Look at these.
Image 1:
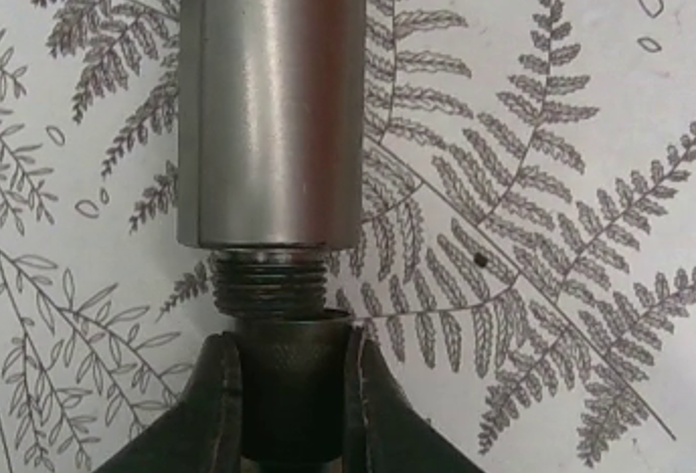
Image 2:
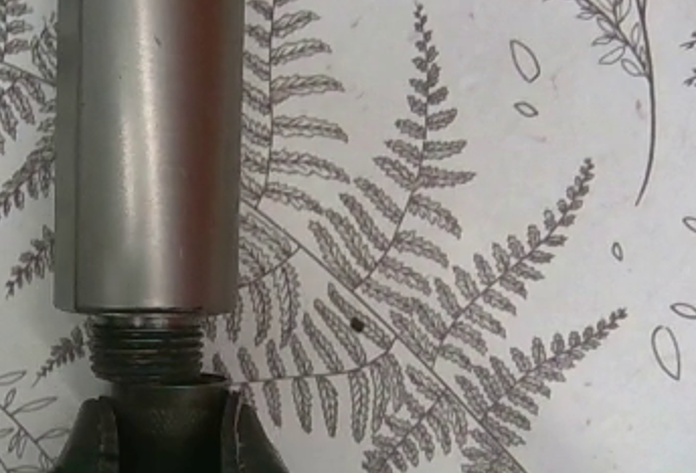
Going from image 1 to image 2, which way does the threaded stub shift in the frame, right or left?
left

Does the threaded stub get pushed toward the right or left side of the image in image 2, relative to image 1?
left

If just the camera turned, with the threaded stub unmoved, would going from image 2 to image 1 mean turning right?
no

